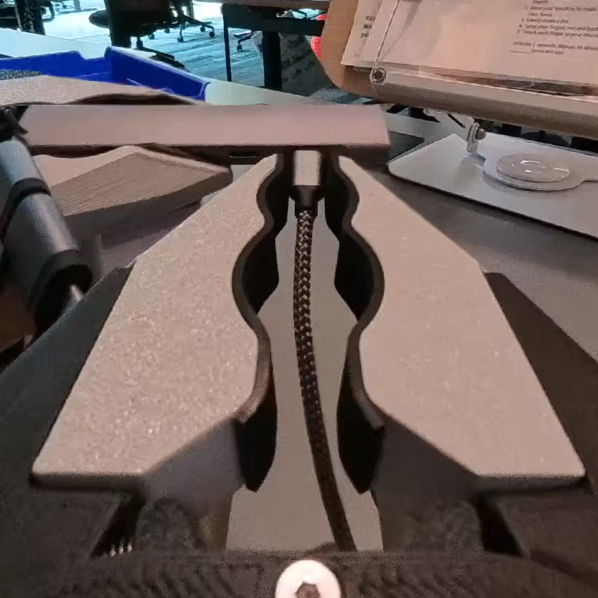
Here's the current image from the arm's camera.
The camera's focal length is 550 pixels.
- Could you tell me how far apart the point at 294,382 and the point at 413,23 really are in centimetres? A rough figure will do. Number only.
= 28
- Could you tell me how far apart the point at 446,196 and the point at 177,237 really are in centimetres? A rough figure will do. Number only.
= 40
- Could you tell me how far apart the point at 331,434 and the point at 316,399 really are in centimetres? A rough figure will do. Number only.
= 13
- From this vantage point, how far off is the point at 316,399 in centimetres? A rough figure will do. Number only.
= 13
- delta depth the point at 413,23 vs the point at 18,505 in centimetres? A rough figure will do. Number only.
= 32
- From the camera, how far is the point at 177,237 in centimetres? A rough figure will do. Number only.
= 10
